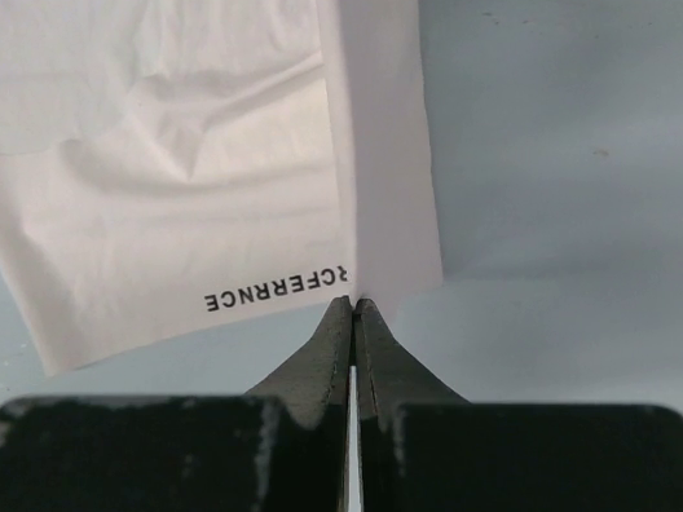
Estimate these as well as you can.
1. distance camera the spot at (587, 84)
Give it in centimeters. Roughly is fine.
Looks like 21cm.
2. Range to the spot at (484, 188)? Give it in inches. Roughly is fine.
Somewhere near 9in.
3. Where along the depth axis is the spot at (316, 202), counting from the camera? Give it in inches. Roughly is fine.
It's 9in away.
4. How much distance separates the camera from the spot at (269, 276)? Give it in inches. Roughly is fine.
9in, roughly.
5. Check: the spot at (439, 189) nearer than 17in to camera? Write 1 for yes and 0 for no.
1
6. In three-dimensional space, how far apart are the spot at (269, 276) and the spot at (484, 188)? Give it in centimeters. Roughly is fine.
Somewhere around 10cm.
